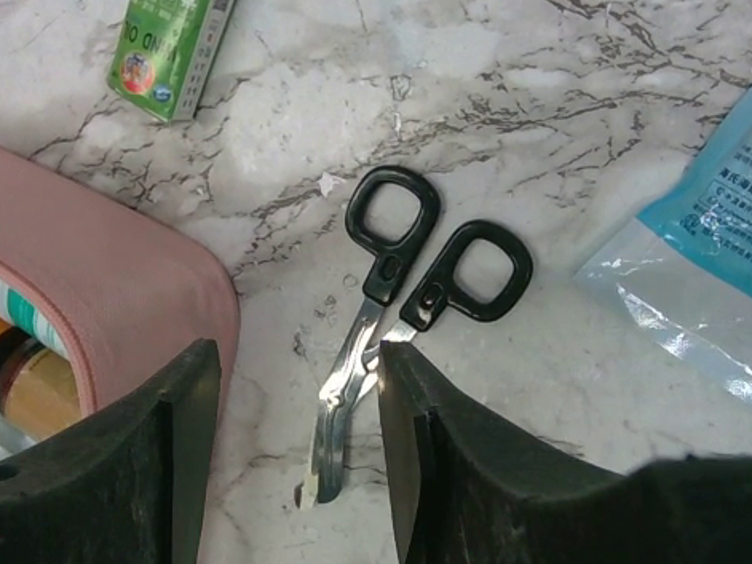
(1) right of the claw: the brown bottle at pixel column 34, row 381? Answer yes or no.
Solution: no
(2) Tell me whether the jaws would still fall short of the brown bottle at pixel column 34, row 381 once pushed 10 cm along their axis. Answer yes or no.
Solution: no
